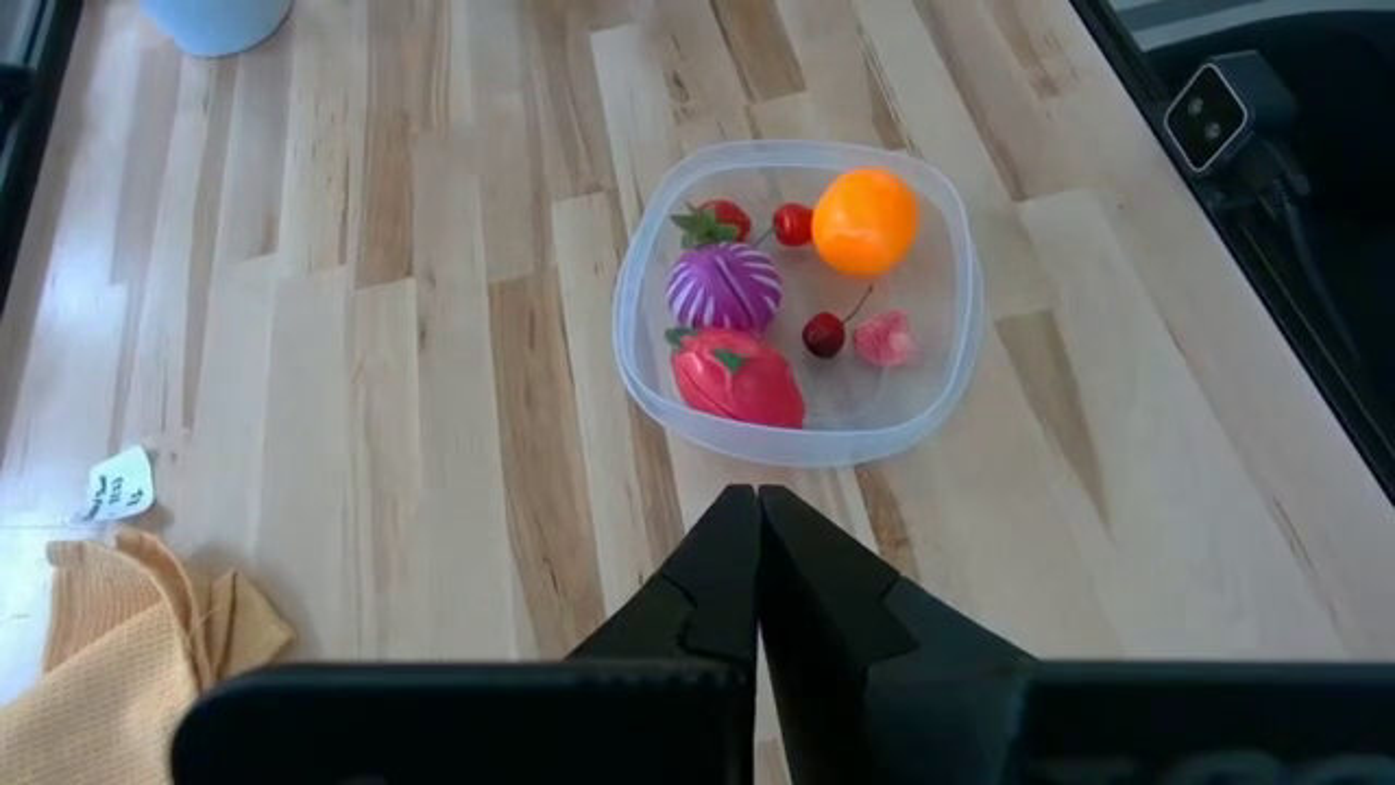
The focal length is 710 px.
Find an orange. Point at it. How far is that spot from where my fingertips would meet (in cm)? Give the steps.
Where the fingertips would meet: at (768, 521), depth ≈ 11.0 cm
Orange: at (864, 219), depth ≈ 35.5 cm
Ahead = object depth - fingertip depth = 35.5 - 11.0 = 24.5 cm
Right of the fingertips ≈ 7.1 cm
Down from the fingertips ≈ -10.9 cm
Total distance = √(ahead² + right² + down²) = √(24.5² + 7.1² + (-10.9)²) = 27.7 cm
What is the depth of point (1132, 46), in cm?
43.2
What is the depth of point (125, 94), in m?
0.520
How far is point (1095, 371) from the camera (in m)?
0.354
